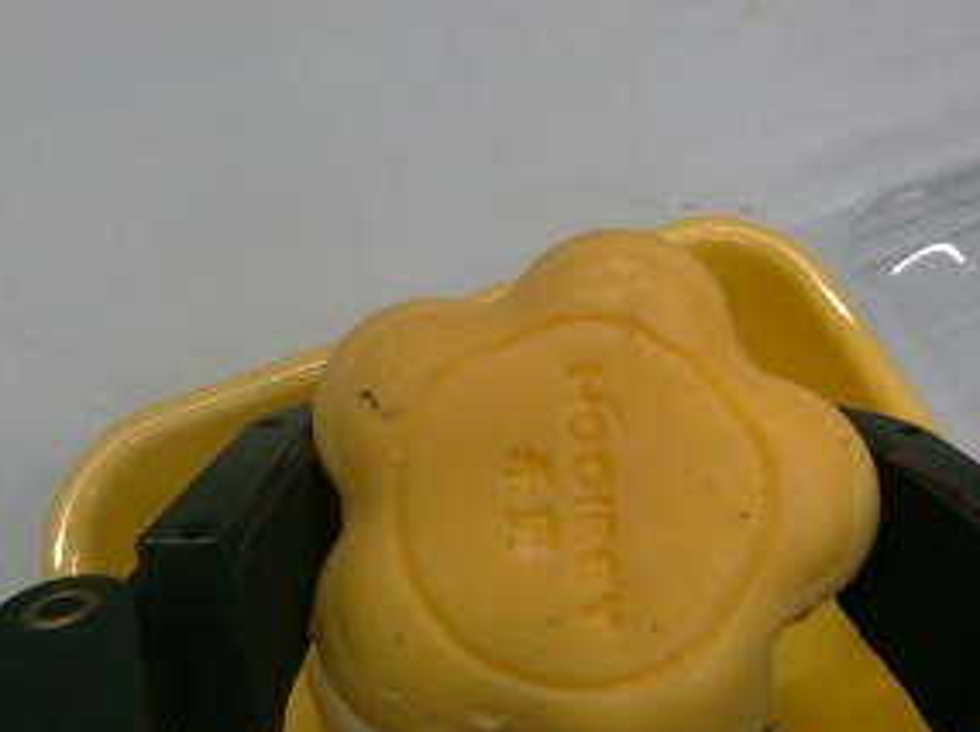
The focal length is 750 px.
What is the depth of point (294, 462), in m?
0.08
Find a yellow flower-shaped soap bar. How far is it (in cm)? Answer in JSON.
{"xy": [610, 489], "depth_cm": 6.5}
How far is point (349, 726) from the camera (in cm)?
12.2
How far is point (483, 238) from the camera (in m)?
0.17
